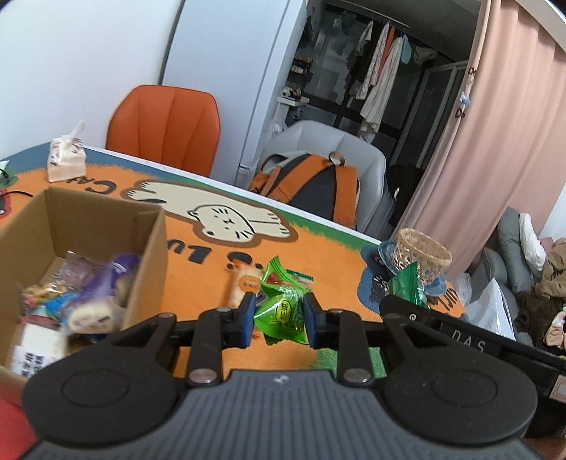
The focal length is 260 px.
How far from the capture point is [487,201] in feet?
4.764

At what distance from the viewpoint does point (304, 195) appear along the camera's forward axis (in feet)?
2.714

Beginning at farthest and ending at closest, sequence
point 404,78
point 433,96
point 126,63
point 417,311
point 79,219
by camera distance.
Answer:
point 404,78
point 433,96
point 126,63
point 79,219
point 417,311

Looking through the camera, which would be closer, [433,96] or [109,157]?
[109,157]

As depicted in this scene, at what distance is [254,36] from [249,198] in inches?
32.60

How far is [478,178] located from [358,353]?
1911 millimetres

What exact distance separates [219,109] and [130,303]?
1103 millimetres

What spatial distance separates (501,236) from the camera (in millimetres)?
1515

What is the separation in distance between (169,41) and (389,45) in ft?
6.699

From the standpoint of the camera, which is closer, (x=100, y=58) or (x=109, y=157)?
(x=109, y=157)

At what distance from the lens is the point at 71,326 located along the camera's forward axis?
149 millimetres

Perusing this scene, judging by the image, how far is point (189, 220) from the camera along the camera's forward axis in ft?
1.407

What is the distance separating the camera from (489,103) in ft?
3.727

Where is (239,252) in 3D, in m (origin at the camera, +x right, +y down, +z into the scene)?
(-0.062, 0.024, 0.400)

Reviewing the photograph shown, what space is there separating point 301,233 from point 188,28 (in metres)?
1.092

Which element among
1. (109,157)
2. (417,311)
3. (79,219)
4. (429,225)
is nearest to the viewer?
(417,311)

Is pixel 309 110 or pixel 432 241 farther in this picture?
pixel 309 110

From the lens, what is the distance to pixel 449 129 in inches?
50.84

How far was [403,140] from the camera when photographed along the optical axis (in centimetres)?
282.2

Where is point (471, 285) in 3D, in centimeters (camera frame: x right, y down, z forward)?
(143.6, 36.9, 158.7)

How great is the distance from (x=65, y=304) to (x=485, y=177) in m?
2.052

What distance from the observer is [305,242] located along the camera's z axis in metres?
0.482

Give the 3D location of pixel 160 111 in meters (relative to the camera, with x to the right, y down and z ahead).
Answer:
(-0.508, -0.526, 0.945)
